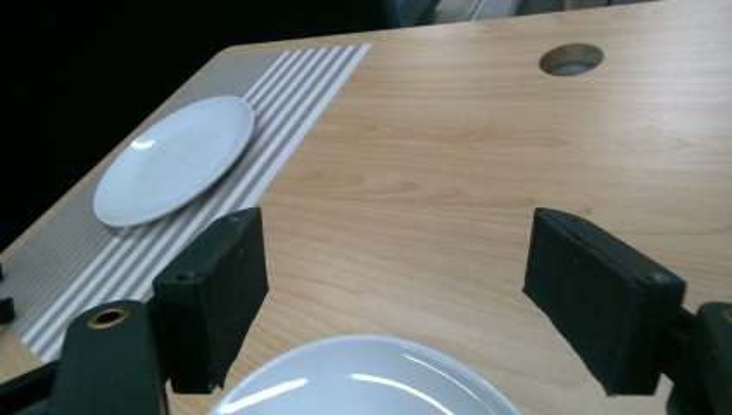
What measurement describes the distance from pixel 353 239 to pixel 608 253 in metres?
0.216

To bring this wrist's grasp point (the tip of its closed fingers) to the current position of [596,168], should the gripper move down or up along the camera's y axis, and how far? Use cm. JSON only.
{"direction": "up", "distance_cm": 3.2}

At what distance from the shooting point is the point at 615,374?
0.068m

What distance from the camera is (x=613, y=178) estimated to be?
236 mm

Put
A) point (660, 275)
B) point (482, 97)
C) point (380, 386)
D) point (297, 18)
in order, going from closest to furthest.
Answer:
1. point (660, 275)
2. point (380, 386)
3. point (482, 97)
4. point (297, 18)

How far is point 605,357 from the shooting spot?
70 millimetres

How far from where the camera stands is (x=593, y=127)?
267mm

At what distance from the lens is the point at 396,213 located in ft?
0.920

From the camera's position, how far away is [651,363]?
2.58 inches

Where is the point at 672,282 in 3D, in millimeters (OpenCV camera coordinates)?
(51, 12, 61)

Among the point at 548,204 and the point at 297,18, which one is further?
the point at 297,18

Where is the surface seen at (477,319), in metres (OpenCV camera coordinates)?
(0.063, 0.063, 0.211)

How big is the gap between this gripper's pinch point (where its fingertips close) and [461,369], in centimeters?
10.8

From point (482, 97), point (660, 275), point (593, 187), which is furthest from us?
point (482, 97)

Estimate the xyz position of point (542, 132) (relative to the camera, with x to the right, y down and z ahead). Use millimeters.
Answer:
(133, -56, 281)

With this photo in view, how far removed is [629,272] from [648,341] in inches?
0.48

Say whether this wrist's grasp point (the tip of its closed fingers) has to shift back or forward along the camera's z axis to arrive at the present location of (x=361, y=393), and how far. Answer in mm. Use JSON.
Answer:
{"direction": "forward", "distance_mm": 85}

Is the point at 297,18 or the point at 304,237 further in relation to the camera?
the point at 297,18

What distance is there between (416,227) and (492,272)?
62mm

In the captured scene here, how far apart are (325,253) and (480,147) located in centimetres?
14.5

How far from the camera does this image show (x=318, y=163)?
35.1 centimetres

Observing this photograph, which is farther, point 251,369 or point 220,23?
point 220,23

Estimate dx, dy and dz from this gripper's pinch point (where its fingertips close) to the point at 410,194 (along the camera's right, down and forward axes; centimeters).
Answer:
(2.5, -1.6, 17.5)

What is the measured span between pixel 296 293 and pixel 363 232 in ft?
0.213

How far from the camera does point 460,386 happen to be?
0.180m

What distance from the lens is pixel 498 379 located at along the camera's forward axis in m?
0.189
